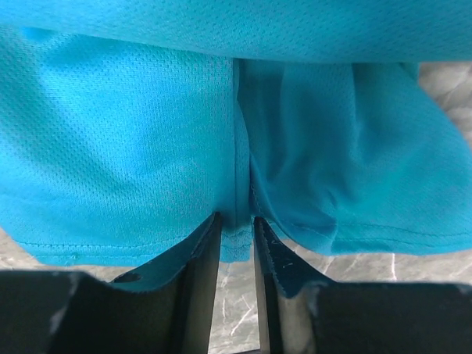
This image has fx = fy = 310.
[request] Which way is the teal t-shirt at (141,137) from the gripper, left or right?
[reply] Left.
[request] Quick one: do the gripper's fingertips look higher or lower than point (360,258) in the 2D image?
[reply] Higher.
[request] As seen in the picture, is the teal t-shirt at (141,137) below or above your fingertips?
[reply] Above.
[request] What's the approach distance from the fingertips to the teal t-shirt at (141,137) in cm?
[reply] Approximately 0.7 centimeters.
